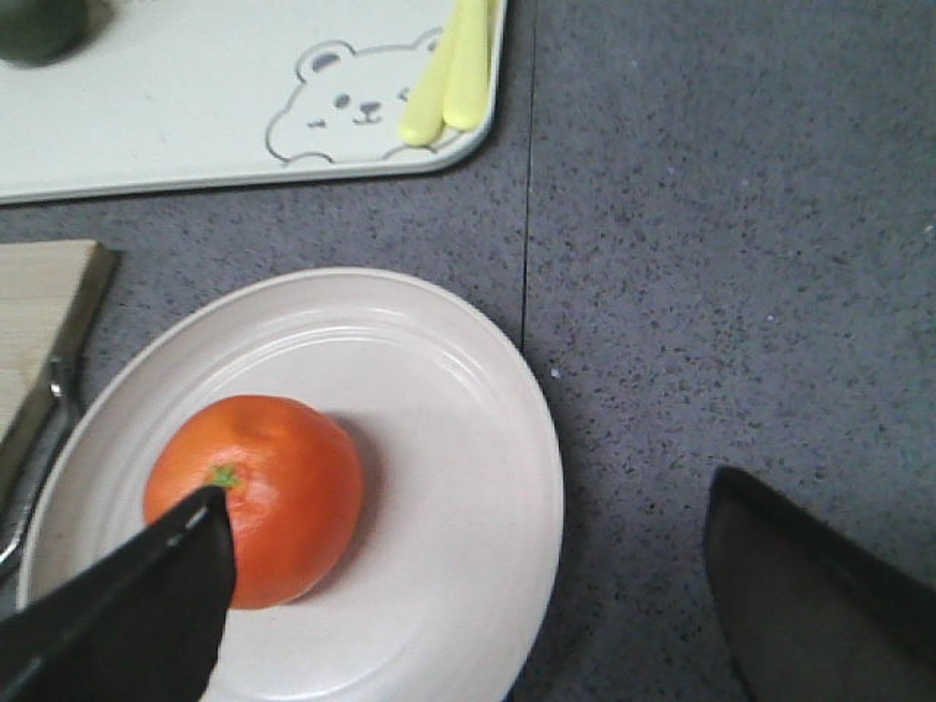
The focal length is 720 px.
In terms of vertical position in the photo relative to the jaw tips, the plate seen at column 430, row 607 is further down.
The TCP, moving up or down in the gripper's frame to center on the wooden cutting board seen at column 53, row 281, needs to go 2.9 cm down.
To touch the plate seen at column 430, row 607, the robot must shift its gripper 1.5 cm left, 10.5 cm down and 10.2 cm forward.
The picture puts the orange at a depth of 23.0 cm.
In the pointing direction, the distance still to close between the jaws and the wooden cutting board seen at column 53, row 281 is 24.0 cm.
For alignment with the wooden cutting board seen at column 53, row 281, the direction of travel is left.
